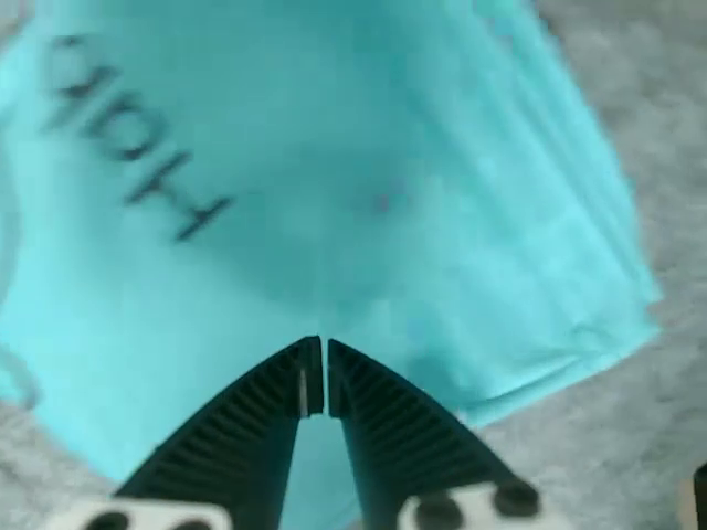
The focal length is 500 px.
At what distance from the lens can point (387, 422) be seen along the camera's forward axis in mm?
98

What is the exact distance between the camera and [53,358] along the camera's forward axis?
0.520 ft

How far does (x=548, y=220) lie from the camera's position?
12.2 cm

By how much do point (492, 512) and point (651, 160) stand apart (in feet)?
0.261

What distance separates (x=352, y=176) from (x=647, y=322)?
0.087 m

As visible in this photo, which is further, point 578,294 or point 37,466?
point 37,466

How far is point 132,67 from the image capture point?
11.5cm

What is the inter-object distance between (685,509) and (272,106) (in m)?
0.190

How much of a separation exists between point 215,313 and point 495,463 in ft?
0.283

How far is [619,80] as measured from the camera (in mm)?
97

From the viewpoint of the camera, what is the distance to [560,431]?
16.0 centimetres

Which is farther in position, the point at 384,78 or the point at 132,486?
the point at 384,78

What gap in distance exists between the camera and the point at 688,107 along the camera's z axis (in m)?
0.100

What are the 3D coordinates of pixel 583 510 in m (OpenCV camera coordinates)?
(0.089, 0.093, 0.187)

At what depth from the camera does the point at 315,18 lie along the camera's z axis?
0.349 feet

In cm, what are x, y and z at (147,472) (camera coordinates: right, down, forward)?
(-3.3, 3.6, 8.5)
